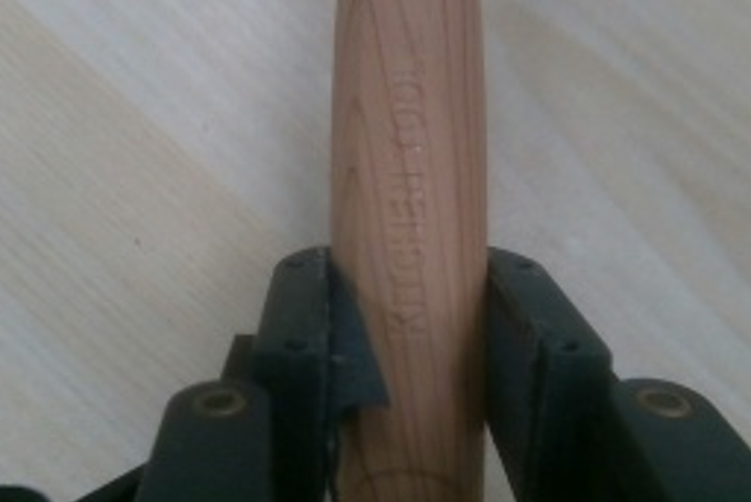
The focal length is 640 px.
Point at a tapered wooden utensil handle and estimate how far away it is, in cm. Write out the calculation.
Position in the image: (409, 107)
Endpoints: (332, 237), (485, 237)
Span in pixels = 485 - 332 = 153 px
Real span ≈ 2.2 cm
Distance = focal length × real span / span in pixels = 640 × 2.2 / 153 = 9.2 cm
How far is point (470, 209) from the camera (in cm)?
9.2
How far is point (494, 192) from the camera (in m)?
0.132
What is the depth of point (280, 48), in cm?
13.2
